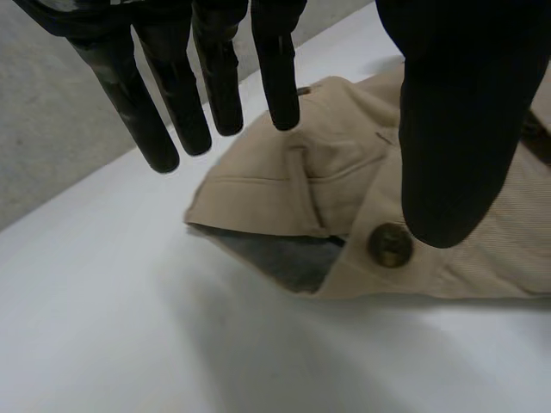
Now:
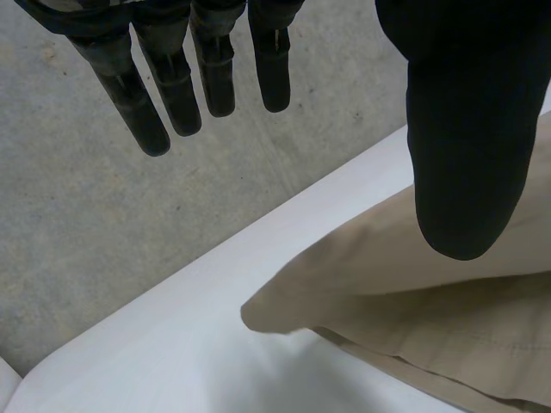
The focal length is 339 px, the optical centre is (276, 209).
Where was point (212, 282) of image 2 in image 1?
[63, 222]
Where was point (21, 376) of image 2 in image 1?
out of view
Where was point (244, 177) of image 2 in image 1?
[101, 107]
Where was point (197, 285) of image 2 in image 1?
[47, 226]
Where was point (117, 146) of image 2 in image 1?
out of view
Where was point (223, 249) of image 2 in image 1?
[82, 187]
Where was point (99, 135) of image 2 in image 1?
out of view
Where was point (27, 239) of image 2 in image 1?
out of view
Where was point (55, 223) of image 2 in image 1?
out of view
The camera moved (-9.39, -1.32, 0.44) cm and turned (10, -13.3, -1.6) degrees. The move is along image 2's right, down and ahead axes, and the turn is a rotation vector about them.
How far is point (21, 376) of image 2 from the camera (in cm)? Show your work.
Match in image 1: out of view, so can't triangulate
Estimated depth ~ 56.1 cm
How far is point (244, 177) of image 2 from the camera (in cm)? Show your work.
Match in image 1: (101, 107)
Lens distortion: small
With the camera's turn undone = (101, 107) rotated by (-10, 13.3, 1.6) degrees = (197, 172)
Parallax in x = 197 - 244 = -47 px
Pixels from centre = 197 - 276 = -79 px
Depth = (focal length * move right - pixels from centre * move ahead) / parallax = (339 * (-9.39) - (-79) * 0.44) / (-47) = (-3183.21 - (-34.76)) / (-47) = -3148.45 / (-47) = 67.0 cm
